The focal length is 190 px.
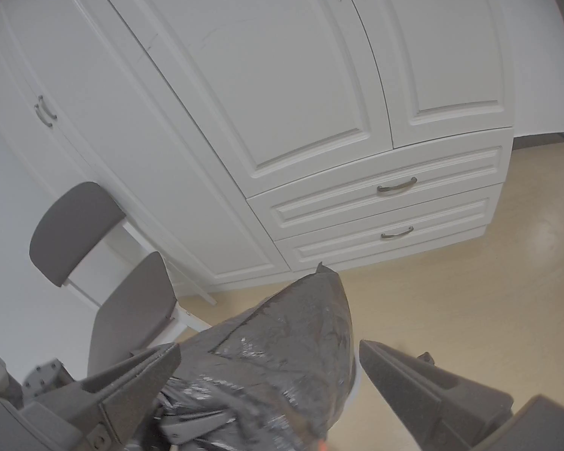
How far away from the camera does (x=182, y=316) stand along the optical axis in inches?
15.87

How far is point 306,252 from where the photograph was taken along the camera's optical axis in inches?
27.00

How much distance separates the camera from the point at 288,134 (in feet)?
1.390

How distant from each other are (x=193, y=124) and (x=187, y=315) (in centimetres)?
45.9

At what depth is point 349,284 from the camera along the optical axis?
70.7cm

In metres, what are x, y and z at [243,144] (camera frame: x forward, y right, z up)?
(0.439, -0.087, 0.191)

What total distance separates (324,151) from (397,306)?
1.765 ft

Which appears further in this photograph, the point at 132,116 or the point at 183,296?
the point at 183,296

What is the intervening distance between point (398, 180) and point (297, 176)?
265 millimetres

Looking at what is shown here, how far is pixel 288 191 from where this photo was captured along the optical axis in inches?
20.53

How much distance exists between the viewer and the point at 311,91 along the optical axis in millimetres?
360

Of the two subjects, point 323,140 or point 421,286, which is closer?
point 323,140

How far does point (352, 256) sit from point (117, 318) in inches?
31.47

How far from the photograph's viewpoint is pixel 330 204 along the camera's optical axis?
54.1cm

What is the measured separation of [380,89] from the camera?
0.341 meters

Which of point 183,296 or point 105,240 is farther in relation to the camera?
point 183,296

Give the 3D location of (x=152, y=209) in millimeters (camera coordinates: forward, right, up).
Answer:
(573, -431, 63)

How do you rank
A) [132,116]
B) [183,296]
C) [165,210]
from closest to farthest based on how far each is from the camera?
[132,116], [165,210], [183,296]

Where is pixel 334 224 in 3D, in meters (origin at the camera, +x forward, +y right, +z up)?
(0.588, 0.160, 0.006)

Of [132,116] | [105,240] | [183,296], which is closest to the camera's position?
[132,116]

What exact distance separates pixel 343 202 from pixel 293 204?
0.456 feet

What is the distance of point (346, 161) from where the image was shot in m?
0.457

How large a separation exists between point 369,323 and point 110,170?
96.7 centimetres
